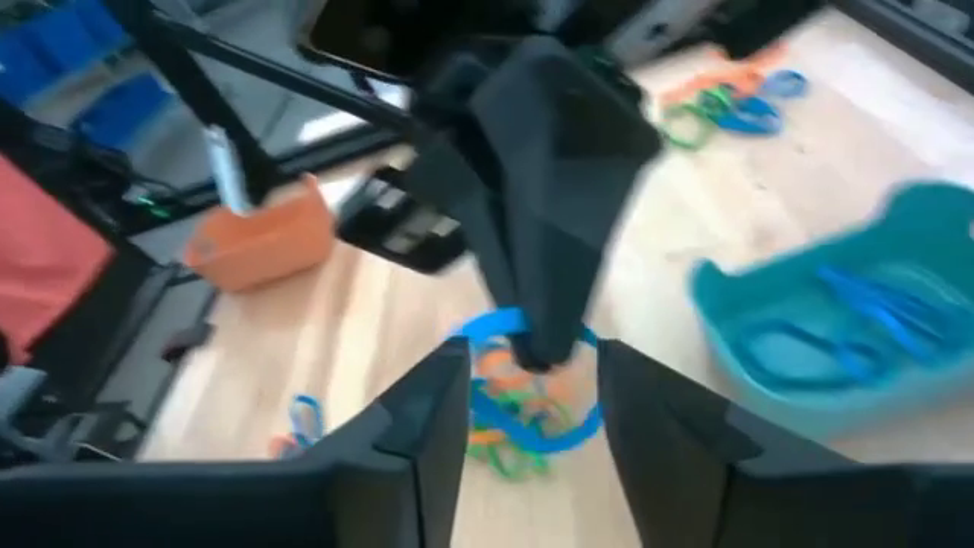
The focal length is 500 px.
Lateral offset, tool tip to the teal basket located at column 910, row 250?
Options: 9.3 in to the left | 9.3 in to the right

9.3 in to the right

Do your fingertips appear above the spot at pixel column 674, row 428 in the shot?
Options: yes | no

yes

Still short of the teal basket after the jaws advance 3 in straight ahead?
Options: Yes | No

Yes

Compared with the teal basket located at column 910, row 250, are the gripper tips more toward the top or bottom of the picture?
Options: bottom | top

bottom

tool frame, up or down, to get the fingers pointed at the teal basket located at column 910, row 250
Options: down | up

down

